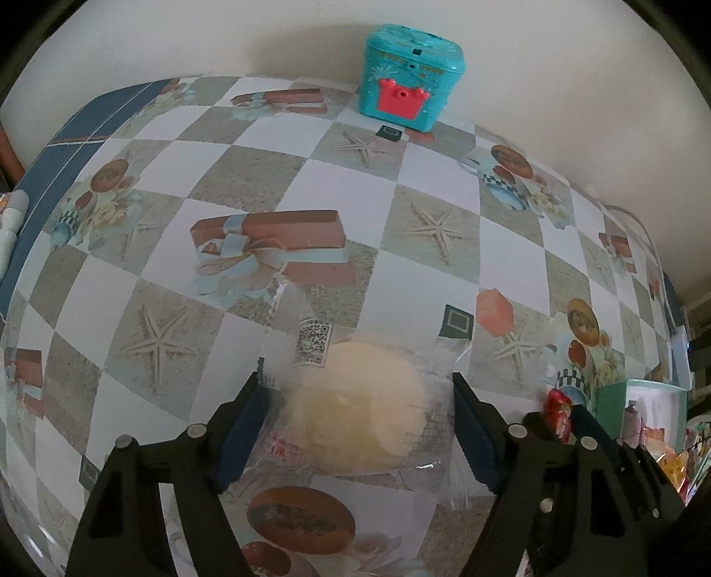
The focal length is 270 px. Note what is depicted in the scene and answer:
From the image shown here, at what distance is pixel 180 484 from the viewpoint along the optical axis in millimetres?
49

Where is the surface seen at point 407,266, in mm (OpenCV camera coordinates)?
(31, -22, 154)

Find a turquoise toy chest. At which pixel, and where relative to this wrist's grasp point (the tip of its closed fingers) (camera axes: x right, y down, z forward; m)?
(410, 75), offset (0.044, -0.213, 0.022)

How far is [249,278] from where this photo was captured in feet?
0.452

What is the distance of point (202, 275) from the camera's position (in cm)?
13.4

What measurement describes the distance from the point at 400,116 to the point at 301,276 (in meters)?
0.176

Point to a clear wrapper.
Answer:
[355,408]

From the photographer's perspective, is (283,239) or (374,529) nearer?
(374,529)

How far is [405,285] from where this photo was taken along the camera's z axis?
15.0 cm

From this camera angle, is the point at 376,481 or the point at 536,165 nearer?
the point at 376,481

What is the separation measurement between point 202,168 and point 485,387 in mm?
238

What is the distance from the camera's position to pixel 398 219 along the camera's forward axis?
0.166 m

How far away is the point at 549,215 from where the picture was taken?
0.670 ft

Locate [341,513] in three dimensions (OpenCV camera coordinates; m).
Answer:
(-0.006, 0.101, 0.104)

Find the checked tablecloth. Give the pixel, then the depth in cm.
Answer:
(337, 187), 16.9 cm

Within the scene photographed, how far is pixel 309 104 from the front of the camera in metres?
0.205

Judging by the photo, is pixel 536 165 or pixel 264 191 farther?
pixel 536 165

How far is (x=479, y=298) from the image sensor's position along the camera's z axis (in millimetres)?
155

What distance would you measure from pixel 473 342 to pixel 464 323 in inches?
0.48

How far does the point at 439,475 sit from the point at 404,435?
0.155ft
